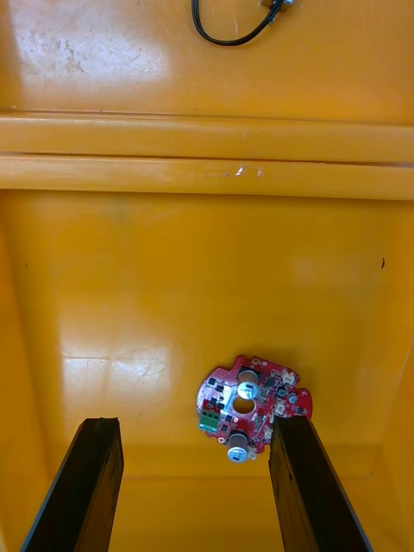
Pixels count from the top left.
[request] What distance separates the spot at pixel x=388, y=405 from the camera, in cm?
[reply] 28.1
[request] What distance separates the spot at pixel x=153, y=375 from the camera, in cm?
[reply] 26.4
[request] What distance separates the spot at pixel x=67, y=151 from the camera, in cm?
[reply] 14.9
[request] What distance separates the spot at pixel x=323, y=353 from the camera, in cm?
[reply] 26.2
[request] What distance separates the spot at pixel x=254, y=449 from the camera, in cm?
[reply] 27.6
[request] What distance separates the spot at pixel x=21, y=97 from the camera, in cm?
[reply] 19.3
